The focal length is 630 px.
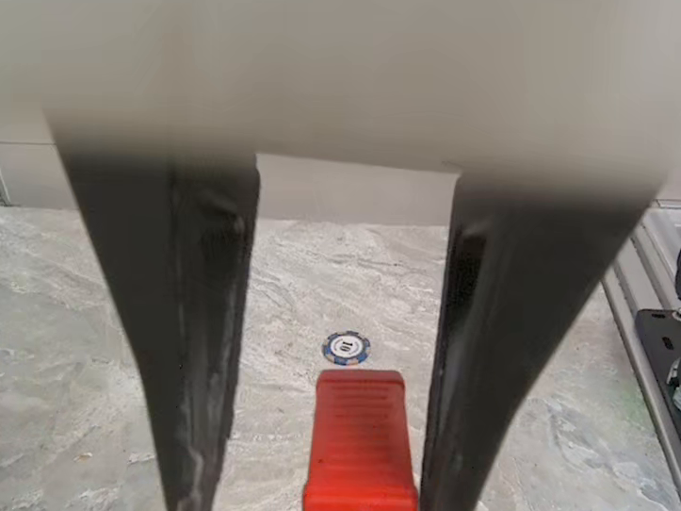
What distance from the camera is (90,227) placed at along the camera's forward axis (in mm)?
91

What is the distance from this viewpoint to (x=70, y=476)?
0.427m

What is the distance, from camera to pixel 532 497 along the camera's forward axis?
1.328ft

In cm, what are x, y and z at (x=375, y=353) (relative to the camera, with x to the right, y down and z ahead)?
(2.8, 7.9, 52.6)

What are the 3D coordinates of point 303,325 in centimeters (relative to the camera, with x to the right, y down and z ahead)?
(-3.4, 6.1, 56.0)

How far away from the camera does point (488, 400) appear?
0.312 ft

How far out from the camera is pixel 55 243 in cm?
68.4

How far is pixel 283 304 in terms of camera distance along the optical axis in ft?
1.921

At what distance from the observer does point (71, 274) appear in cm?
63.6

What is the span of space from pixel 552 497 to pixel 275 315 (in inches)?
10.89

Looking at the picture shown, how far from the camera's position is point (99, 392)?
0.495 metres

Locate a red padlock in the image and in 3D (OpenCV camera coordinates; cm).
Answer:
[357, 485], at (0.3, 3.9, 11.0)
